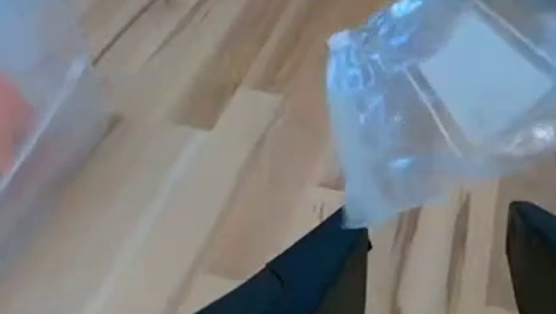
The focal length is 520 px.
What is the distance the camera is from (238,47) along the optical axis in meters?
0.477

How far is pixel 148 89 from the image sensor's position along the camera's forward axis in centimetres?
45.0

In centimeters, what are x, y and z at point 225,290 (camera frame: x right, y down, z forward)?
(-3.0, 8.1, 33.0)

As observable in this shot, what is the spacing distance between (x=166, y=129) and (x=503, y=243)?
262 millimetres

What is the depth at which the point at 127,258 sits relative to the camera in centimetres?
35.1

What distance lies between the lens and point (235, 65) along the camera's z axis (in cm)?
46.3

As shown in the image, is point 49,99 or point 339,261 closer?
point 339,261

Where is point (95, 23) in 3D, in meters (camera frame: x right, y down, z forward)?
(-0.165, -0.124, 0.513)

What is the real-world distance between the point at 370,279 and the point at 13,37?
0.833 feet

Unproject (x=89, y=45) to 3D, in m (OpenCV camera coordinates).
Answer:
(-0.163, -0.099, 0.493)

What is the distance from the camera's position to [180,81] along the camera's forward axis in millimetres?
454

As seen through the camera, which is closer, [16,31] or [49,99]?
[16,31]

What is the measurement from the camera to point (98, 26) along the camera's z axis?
509 millimetres

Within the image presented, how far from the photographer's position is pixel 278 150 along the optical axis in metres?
0.397

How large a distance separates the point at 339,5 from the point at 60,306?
1.148 ft

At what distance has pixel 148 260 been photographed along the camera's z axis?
13.71 inches

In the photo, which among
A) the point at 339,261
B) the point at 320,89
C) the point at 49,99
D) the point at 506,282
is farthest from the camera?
the point at 320,89

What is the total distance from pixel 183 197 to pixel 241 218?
45mm

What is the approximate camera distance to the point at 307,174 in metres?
0.380

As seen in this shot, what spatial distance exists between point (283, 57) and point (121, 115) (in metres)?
0.141

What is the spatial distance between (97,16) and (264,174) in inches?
9.93

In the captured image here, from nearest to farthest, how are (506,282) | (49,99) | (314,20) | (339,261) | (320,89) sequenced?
(339,261) < (506,282) < (49,99) < (320,89) < (314,20)

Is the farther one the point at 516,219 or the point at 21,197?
the point at 21,197
